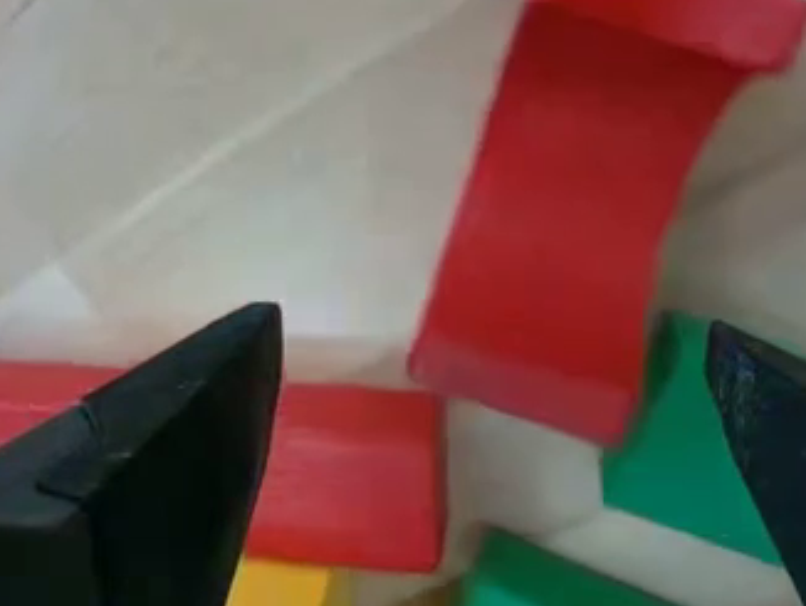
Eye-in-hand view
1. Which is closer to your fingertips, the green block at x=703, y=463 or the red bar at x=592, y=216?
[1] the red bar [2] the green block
[1]
